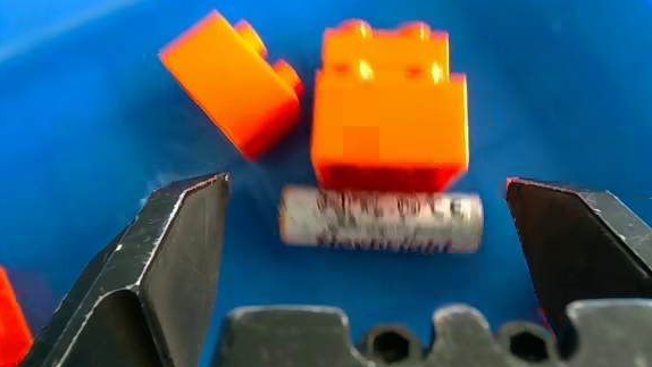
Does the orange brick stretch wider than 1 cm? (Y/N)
Y

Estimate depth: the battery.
10.8 cm

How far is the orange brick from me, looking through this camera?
9.8 cm

